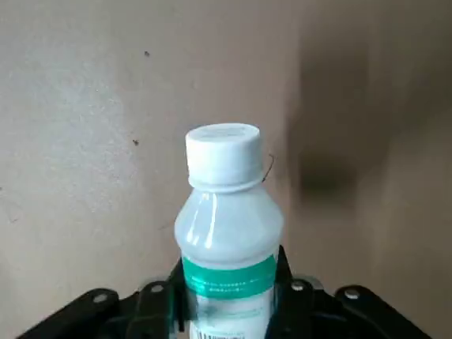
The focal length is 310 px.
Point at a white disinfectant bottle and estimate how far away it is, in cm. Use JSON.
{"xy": [229, 222], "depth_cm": 10.7}
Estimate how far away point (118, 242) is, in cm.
22.8
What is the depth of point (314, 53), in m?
0.160
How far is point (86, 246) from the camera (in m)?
0.233
